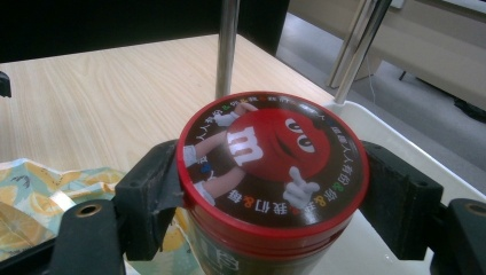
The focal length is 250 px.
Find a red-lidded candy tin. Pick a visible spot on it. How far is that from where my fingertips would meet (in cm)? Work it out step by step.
Where the fingertips would meet: at (262, 151), depth ≈ 11.2 cm
Red-lidded candy tin: at (272, 163), depth ≈ 7.7 cm
Ahead = object depth - fingertip depth = 7.7 - 11.2 = -3.5 cm
Right of the fingertips ≈ 0.0 cm
Down from the fingertips ≈ 0.1 cm
Distance = √(ahead² + right² + down²) = √((-3.5)² + 0.0² + 0.1²) = 3.5 cm
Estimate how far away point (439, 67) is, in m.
1.08
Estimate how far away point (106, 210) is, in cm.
6.2
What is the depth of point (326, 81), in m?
1.68
